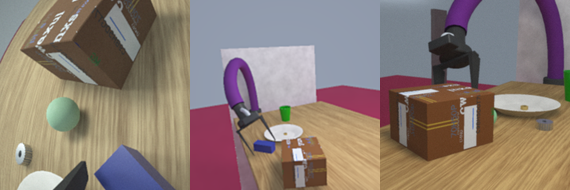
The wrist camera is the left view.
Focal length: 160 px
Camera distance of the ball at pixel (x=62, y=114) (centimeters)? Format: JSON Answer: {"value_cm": 16.7}
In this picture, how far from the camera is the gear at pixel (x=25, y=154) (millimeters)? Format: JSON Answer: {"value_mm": 217}
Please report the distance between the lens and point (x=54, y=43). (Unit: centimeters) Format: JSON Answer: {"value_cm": 13.7}
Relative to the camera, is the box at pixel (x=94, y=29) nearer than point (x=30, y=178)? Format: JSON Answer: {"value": true}
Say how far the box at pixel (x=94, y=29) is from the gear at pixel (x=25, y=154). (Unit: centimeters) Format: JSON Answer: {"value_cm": 19.3}
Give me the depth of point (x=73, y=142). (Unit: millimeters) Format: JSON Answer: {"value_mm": 186}
